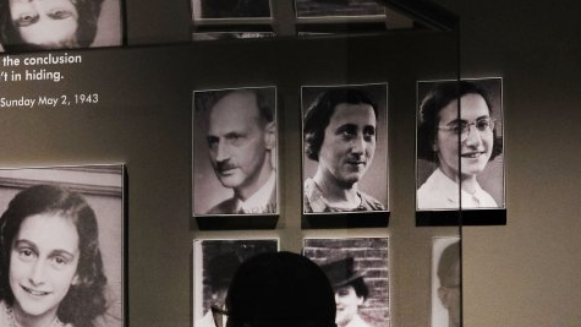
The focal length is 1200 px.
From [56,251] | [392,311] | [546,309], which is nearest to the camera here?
[56,251]

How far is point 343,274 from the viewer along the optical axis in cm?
200

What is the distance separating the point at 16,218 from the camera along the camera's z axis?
1381 mm

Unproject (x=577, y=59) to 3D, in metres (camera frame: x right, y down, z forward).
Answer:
(0.88, -0.32, 3.70)

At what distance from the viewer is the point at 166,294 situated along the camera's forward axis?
1529 millimetres

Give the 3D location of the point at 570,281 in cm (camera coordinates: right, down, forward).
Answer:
(85, 36, 365)

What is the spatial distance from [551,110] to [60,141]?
2.54m

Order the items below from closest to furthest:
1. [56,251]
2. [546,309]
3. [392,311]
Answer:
[56,251]
[392,311]
[546,309]

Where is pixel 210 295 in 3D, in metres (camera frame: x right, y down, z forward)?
(-0.11, 0.18, 1.62)

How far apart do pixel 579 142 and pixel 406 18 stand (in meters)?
1.42

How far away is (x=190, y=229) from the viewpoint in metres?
1.61

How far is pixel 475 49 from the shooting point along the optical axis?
3779 mm

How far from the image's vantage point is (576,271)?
12.0 feet

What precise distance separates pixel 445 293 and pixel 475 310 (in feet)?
3.79

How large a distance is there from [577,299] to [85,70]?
2516 mm

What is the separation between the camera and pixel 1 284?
4.43 ft

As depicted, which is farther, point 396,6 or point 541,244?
point 541,244

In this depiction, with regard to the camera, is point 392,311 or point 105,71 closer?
point 105,71

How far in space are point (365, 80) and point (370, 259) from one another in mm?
326

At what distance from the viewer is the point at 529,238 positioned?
12.1 feet

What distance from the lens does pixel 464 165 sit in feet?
12.0

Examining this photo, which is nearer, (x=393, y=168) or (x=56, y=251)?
(x=56, y=251)

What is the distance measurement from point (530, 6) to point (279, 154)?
6.89ft
